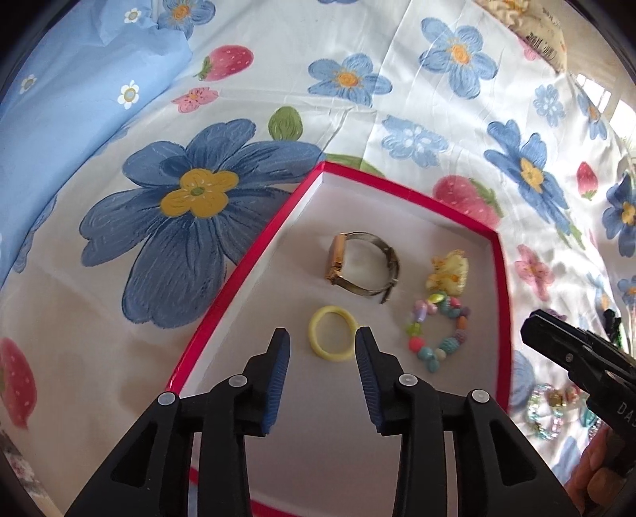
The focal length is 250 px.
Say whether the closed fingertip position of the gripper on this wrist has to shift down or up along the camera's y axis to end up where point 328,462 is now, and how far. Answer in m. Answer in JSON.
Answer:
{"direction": "down", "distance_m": 0.082}

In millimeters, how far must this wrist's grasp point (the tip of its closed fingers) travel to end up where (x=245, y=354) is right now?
59

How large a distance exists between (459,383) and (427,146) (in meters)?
0.332

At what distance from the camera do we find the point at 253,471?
10.9 centimetres

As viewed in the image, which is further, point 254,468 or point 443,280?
point 443,280

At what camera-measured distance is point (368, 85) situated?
12.84 inches

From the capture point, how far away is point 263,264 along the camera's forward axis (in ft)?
0.612

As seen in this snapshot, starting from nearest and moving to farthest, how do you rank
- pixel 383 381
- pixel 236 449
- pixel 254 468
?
pixel 236 449 < pixel 383 381 < pixel 254 468

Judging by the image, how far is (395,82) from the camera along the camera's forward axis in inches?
12.92

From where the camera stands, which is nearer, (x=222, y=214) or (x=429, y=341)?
(x=429, y=341)

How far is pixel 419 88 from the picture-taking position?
13.00 inches

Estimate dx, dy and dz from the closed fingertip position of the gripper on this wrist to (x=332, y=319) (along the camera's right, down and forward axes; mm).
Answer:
(7, -1, 43)

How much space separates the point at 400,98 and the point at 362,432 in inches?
18.49

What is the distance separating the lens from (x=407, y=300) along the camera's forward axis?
189 millimetres

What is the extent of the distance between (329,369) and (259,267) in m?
0.091

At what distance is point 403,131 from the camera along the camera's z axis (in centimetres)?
31.3

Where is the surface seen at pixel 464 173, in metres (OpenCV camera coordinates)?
(0.216, -0.150, 0.306)

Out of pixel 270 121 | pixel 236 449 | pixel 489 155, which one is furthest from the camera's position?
pixel 489 155

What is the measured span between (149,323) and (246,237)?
105 millimetres

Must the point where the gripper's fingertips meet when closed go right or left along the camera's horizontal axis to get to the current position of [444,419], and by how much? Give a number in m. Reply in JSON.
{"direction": "right", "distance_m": 0.040}

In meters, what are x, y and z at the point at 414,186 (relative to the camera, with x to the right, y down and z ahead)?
(0.120, -0.111, 0.287)

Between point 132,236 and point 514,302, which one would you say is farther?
point 514,302

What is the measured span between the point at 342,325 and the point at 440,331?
0.082m

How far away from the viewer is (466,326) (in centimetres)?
17.9

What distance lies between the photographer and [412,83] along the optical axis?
1.074ft

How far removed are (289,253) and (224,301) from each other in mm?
71

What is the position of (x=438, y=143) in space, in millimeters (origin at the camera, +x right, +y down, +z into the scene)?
(186, -206, 321)
